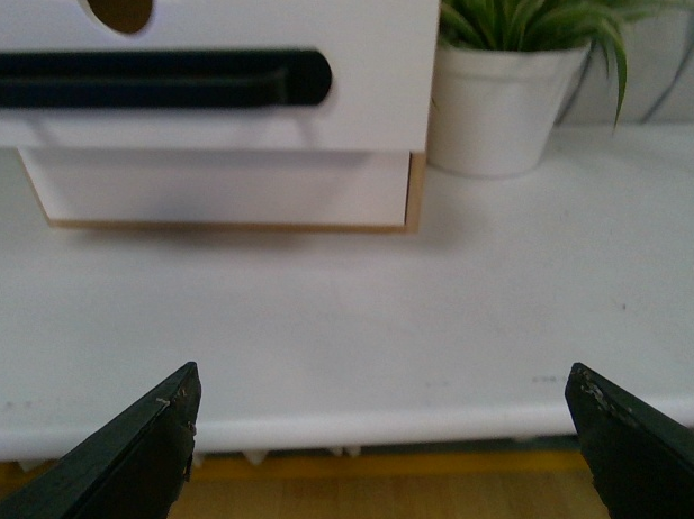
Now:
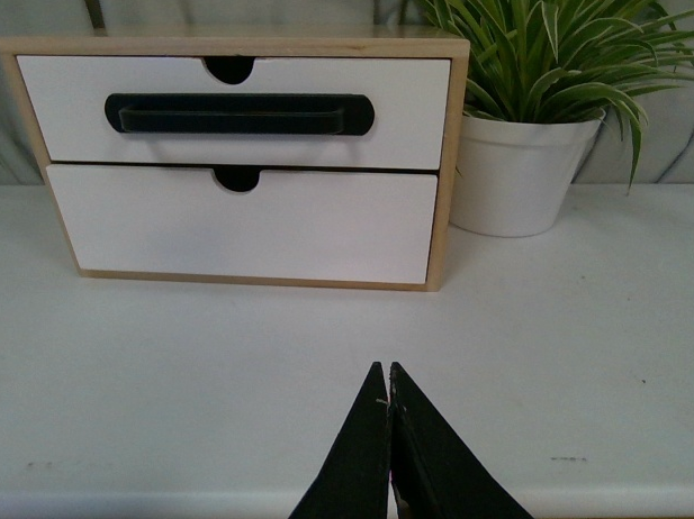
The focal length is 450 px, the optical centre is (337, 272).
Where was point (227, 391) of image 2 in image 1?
[208, 330]
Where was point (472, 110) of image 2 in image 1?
[451, 40]
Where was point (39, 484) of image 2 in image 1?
[19, 423]
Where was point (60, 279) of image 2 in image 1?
[32, 231]
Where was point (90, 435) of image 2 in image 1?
[69, 376]
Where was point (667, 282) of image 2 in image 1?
[649, 215]
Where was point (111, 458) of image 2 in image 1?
[92, 397]
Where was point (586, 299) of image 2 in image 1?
[569, 233]
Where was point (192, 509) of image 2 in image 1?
hidden
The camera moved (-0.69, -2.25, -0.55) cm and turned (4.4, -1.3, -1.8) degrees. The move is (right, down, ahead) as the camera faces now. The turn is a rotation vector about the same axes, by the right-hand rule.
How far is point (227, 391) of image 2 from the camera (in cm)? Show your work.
In image 1: (208, 330)
Lens distortion: small
Without the rotation = (208, 330) rotated by (-4.4, 1.3, 1.8) degrees = (215, 361)
Disparity in y = 361 - 391 = -30 px
Pixels from centre = 361 - 272 = 89 px
Depth = (focal length × move down - pixels from centre × move ahead) / disparity = (450 × (-2.25) - 89 × (-0.55)) / (-30) = (-1012.5 - (-48.95)) / (-30) = -963.55 / (-30) = 32.1 cm
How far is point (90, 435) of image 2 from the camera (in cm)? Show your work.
In image 1: (69, 376)
Lens distortion: small
Without the rotation = (69, 376) rotated by (-4.4, 1.3, 1.8) degrees = (74, 403)
Disparity in y = 403 - 435 = -32 px
Pixels from centre = 403 - 272 = 131 px
Depth = (focal length × move down - pixels from centre × move ahead) / disparity = (450 × (-2.25) - 131 × (-0.55)) / (-32) = (-1012.5 - (-72.05)) / (-32) = -940.45 / (-32) = 29.4 cm
